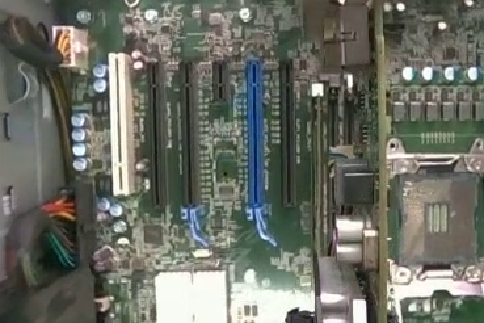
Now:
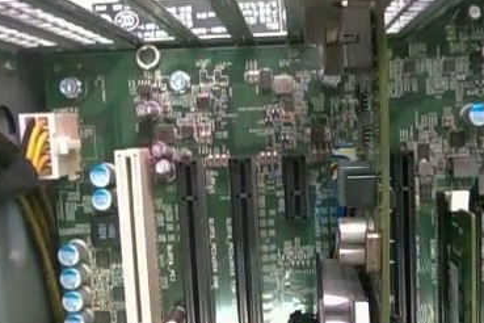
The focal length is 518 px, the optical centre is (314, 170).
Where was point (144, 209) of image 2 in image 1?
[126, 91]
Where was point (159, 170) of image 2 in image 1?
[135, 67]
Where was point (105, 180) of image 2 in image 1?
[102, 73]
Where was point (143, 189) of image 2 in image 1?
[125, 79]
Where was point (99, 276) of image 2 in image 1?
[96, 137]
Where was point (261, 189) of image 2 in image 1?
[200, 85]
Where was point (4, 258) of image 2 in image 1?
[39, 113]
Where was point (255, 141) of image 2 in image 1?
[197, 54]
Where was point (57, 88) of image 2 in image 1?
[74, 16]
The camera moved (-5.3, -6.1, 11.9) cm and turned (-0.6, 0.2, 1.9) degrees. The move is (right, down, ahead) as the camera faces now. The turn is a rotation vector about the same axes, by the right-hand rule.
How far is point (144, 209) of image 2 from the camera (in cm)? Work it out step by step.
Match in image 1: (126, 91)
Lens distortion: small
With the camera's turn undone = (126, 91) rotated by (0.6, -0.2, -1.9) degrees = (121, 92)
Disparity in y = 92 − 209 = -117 px
Pixels from centre = 92 − 170 = -78 px
Depth = (focal length × move down − pixels from centre × move ahead) ÷ disparity = (518 × (-6.1) − (-78) × 11.9) ÷ (-117) = (-3159.8 − (-928.2)) ÷ (-117) = -2231.6 ÷ (-117) = 19.1 cm
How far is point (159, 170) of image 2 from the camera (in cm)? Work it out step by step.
Match in image 1: (135, 67)
Lens distortion: small
With the camera's turn undone = (135, 67) rotated by (0.6, -0.2, -1.9) degrees = (129, 67)
Disparity in y = 67 − 170 = -103 px
Pixels from centre = 67 − 170 = -103 px
Depth = (focal length × move down − pixels from centre × move ahead) ÷ disparity = (518 × (-6.1) − (-103) × 11.9) ÷ (-103) = (-3159.8 − (-1225.7)) ÷ (-103) = -1934.1 ÷ (-103) = 18.8 cm
